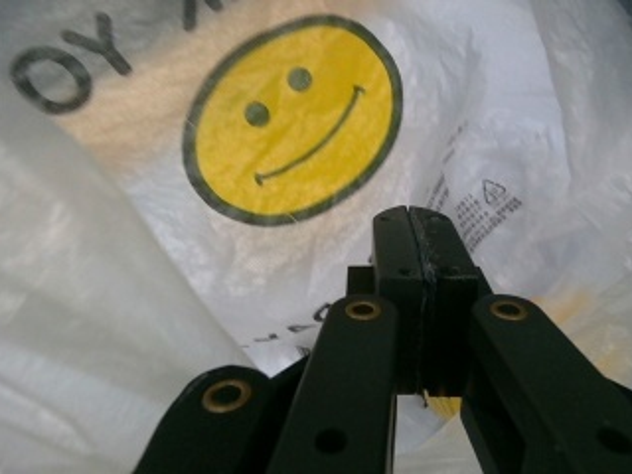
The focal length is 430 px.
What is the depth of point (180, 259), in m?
0.21
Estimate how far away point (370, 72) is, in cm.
23.3
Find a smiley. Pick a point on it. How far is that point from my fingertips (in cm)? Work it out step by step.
Where the fingertips would meet: at (403, 244), depth ≈ 11.2 cm
Smiley: at (293, 119), depth ≈ 22.1 cm
Ahead = object depth - fingertip depth = 22.1 - 11.2 = 10.9 cm
Right of the fingertips ≈ -4.7 cm
Down from the fingertips ≈ -6.3 cm
Total distance = √(ahead² + right² + down²) = √(10.9² + (-4.7)² + (-6.3)²) = 13.4 cm
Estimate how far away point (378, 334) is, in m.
0.07
